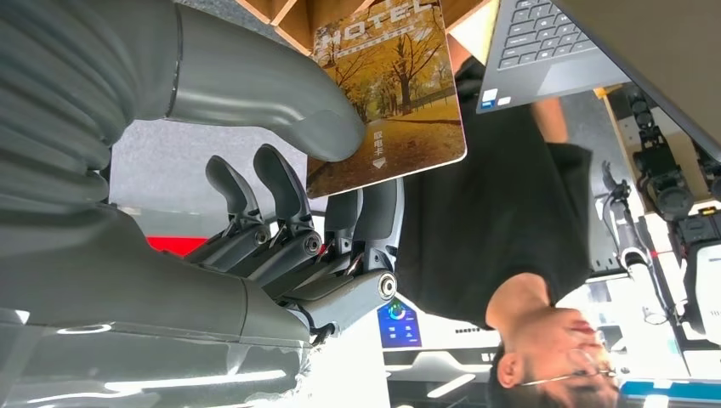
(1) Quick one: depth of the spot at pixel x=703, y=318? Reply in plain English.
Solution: From the look of it, the spot at pixel x=703, y=318 is 4.2 feet from the camera.
